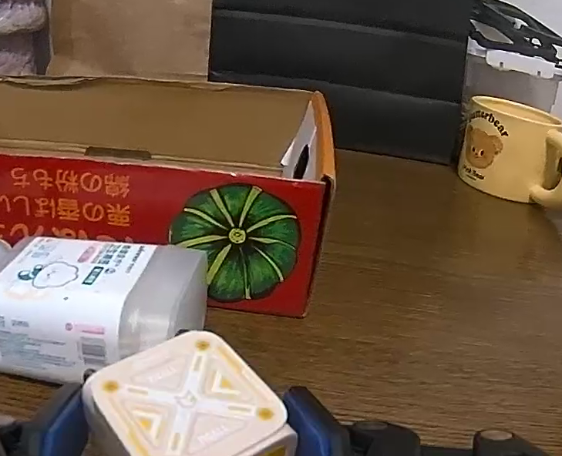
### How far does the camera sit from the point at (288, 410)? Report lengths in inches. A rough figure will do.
5

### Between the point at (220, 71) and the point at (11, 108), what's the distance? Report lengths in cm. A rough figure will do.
21

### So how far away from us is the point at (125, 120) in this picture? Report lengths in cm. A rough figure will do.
47

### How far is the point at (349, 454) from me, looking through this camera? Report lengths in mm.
99

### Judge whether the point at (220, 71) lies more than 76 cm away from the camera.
no

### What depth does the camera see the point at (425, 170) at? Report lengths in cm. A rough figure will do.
54

